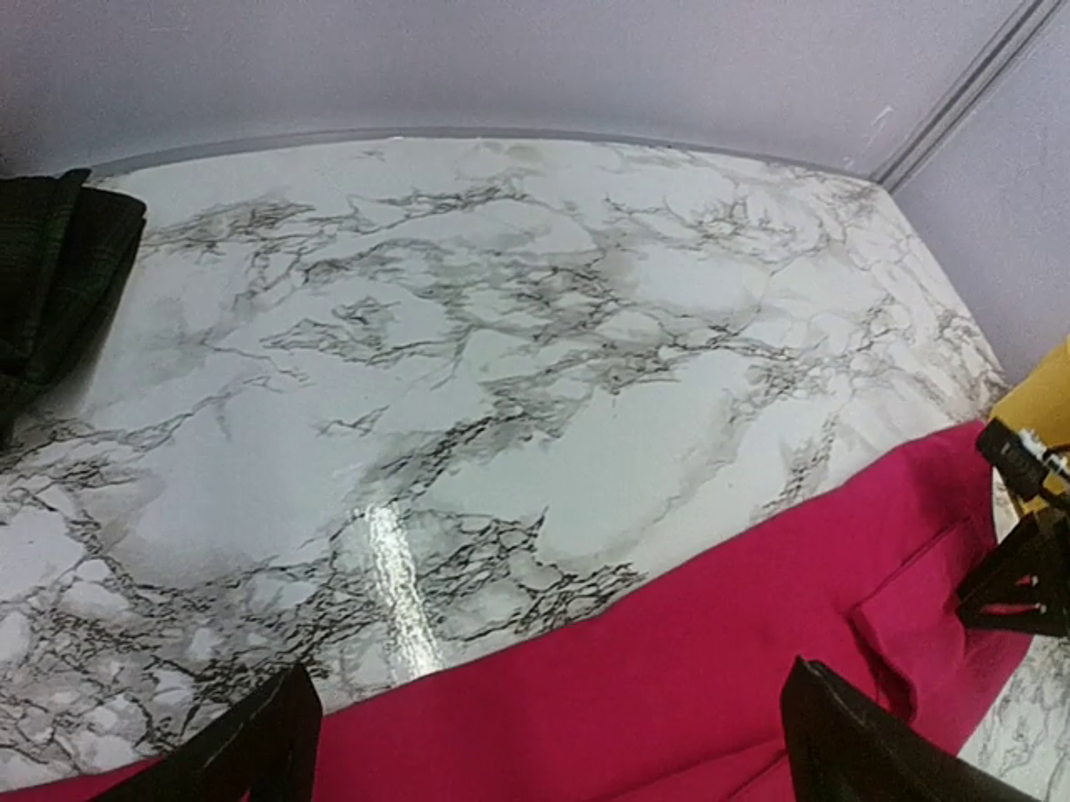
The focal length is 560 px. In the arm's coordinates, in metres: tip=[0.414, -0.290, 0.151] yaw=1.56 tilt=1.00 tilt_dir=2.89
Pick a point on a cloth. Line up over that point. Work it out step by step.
Cloth: at (644, 702)
Spot straight below the gripper: (440, 705)
Error right in the picture ≈ 0.090 m
Error up in the picture ≈ 0.000 m
Picture right, in the arm's axes = (cos(yaw), sin(yaw)) = (cos(1.56), sin(1.56)) = (0.011, 1.000)
Picture up, in the arm's axes = (-sin(yaw), cos(yaw)) = (-1.000, 0.011)
Move = error right * picture right + error up * picture up = 0.090 * (0.011, 1.000) + 0.000 * (-1.000, 0.011) = (0.001, 0.090) m
Goal = tip + move = (0.414, -0.290) + (0.001, 0.090) = (0.415, -0.200) m
Length of the move = sqrt(0.001^2 + 0.090^2) = 0.090 m
Lined up to begin with (within 0.02 m)? 0.090 >= 0.02, so no
